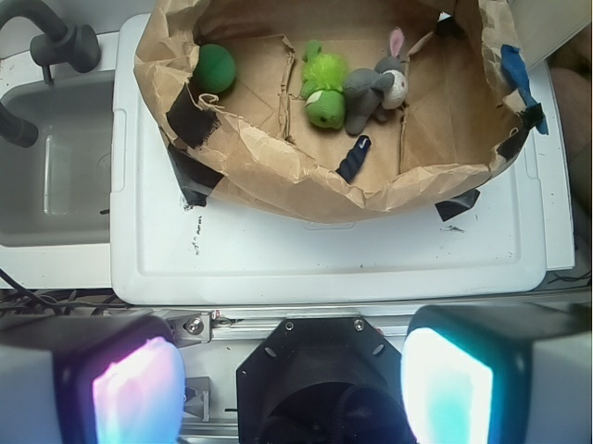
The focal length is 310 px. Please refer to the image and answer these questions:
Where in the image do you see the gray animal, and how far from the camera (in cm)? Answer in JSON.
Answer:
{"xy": [376, 89], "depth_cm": 24.0}

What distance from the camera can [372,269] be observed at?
277 mm

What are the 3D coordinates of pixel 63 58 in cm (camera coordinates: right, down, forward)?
(-22.2, -17.1, 28.8)

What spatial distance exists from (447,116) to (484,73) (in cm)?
4.7

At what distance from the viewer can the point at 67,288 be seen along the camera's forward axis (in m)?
0.292

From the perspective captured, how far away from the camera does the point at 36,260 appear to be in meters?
0.296

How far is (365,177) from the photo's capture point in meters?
0.277

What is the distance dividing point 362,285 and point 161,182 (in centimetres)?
21.1

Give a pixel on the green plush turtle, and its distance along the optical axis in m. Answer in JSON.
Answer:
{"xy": [324, 92], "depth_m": 0.249}

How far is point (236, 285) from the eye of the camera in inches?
11.04

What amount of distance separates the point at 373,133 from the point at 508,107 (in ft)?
0.396

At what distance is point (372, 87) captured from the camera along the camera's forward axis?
9.34 inches

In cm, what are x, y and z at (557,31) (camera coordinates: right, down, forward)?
(24.7, -17.5, 23.5)

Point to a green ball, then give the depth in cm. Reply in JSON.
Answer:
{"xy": [214, 68], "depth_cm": 25.9}

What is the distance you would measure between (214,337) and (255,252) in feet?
0.282

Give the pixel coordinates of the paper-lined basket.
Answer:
(277, 176)

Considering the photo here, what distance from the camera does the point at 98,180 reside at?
1.012ft

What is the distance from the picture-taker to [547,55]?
10.02 inches
